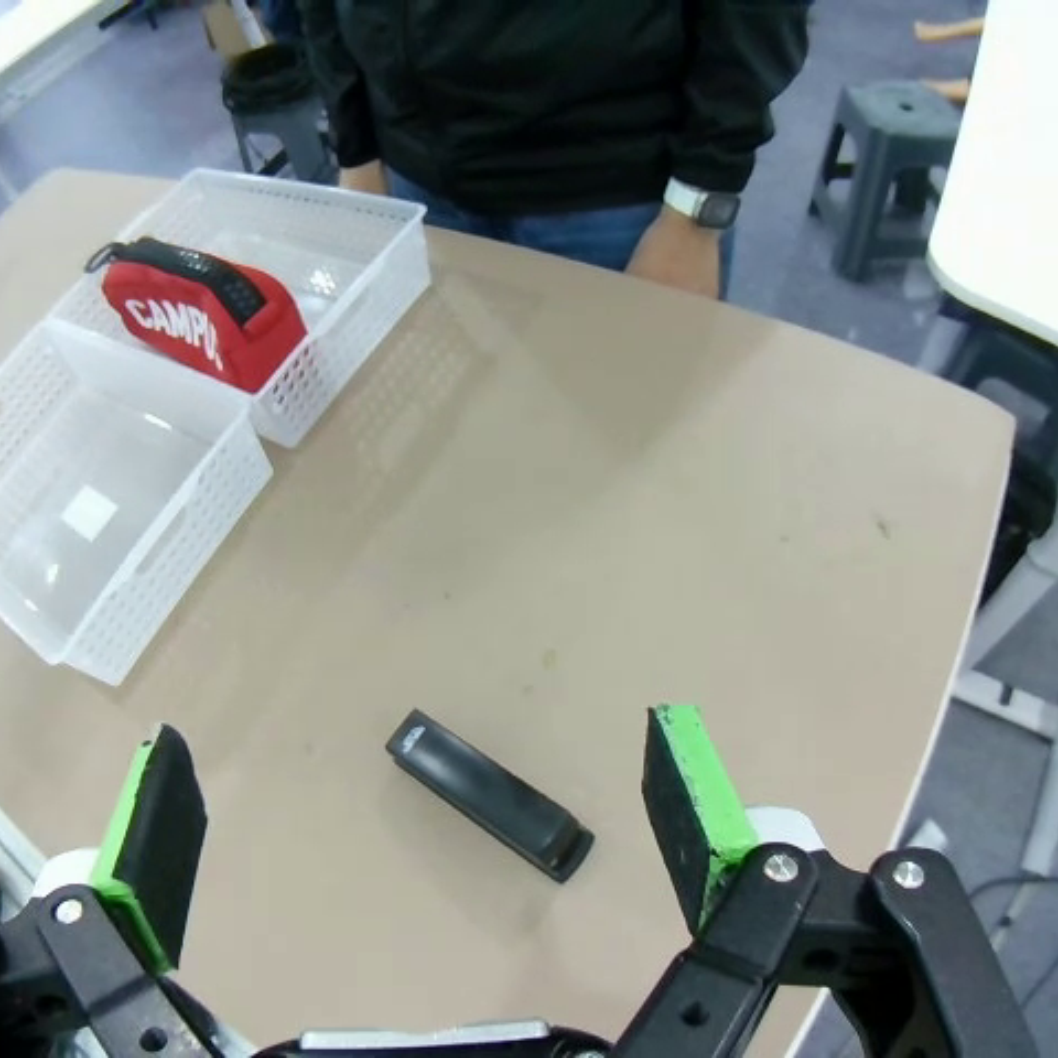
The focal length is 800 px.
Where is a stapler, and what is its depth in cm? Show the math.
Location: (492, 796)
Opposite edges: (396, 728), (581, 860)
Apparent span = sqrt((581 - 396)^2 + (860 - 728)^2) = 227 px
Real span: about 11.9 cm
Depth = focal length * real span / apparent span = 800 * 11.9 / 227 = 41.9 cm
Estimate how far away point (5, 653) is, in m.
0.532
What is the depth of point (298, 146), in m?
1.881
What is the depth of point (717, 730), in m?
0.424
